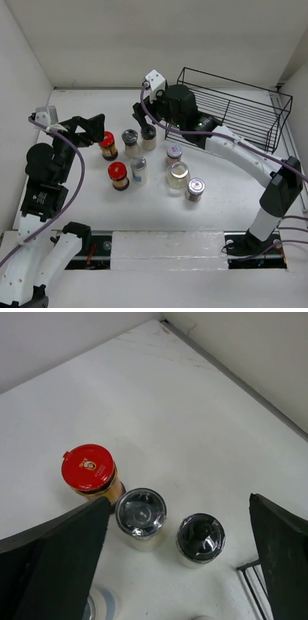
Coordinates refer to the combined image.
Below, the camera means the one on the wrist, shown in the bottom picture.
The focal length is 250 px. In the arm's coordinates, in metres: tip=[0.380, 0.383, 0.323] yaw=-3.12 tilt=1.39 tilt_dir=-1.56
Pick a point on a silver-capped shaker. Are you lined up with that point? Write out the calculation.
Silver-capped shaker: pixel (140, 513)
Going straight down, the gripper lands at: (169, 569)
Offset right in the picture ~ -0.038 m
Offset up in the picture ~ 0.046 m
Picture right, in the arm's axes = (cos(yaw), sin(yaw)) = (cos(-3.12), sin(-3.12)) = (-1.000, -0.022)
Picture up, in the arm's axes = (-sin(yaw), cos(yaw)) = (0.022, -1.000)
Move = offset right * picture right + offset up * picture up = -0.038 * (-1.000, -0.022) + 0.046 * (0.022, -1.000) = (0.039, -0.045) m
Goal = tip + move = (0.380, 0.383) + (0.039, -0.045) = (0.419, 0.338) m
Length of the move = sqrt(0.039**2 + (-0.045)**2) = 0.060 m
Lined up (within 0.02 m)? 0.060 >= 0.02, so no
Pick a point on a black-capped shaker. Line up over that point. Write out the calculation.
Black-capped shaker: pixel (201, 538)
Going straight down, the gripper lands at: (169, 569)
Offset right in the picture ~ 0.036 m
Offset up in the picture ~ 0.021 m
Picture right, in the arm's axes = (cos(yaw), sin(yaw)) = (cos(-3.12), sin(-3.12)) = (-1.000, -0.022)
Picture up, in the arm's axes = (-sin(yaw), cos(yaw)) = (0.022, -1.000)
Move = offset right * picture right + offset up * picture up = 0.036 * (-1.000, -0.022) + 0.021 * (0.022, -1.000) = (-0.036, -0.022) m
Goal = tip + move = (0.380, 0.383) + (-0.036, -0.022) = (0.344, 0.361) m
Length of the move = sqrt((-0.036)**2 + (-0.022)**2) = 0.042 m
Lined up before moving (within 0.02 m)? 0.042 >= 0.02, so no
